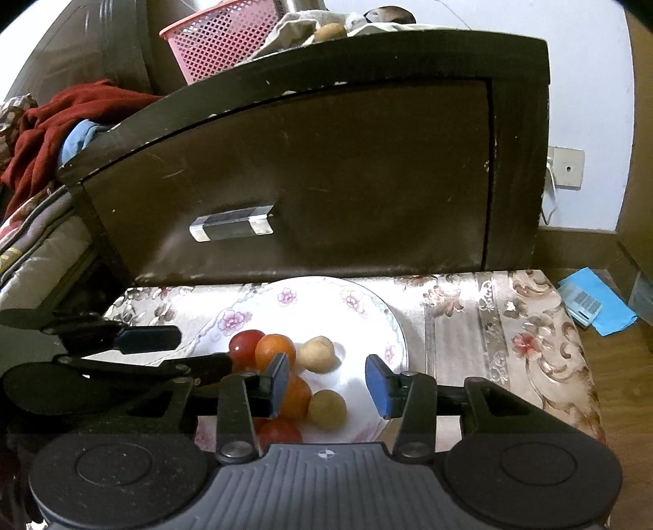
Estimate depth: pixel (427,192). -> I'd say 21.4 centimetres.
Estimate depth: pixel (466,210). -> I'd say 21.5 centimetres.
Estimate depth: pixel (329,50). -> I'd say 15.5 centimetres.
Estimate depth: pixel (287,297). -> I'd say 27.0 centimetres.
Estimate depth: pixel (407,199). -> I'd say 22.3 centimetres.
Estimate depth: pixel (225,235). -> I'd say 26.5 centimetres.
